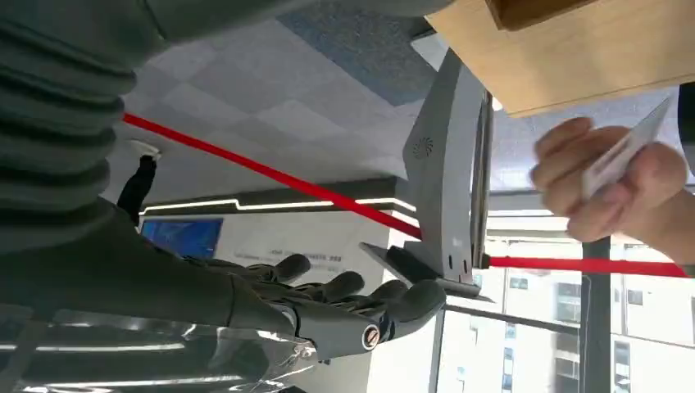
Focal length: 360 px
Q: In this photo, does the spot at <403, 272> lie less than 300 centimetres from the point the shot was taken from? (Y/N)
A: Y
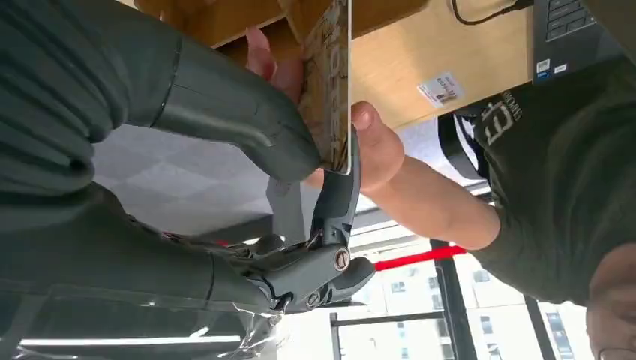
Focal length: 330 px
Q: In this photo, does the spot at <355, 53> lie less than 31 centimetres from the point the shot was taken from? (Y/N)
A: N
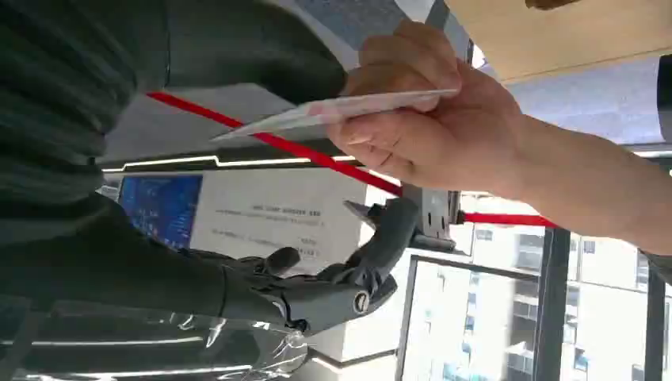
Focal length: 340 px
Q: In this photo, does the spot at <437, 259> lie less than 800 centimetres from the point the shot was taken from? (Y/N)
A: Y
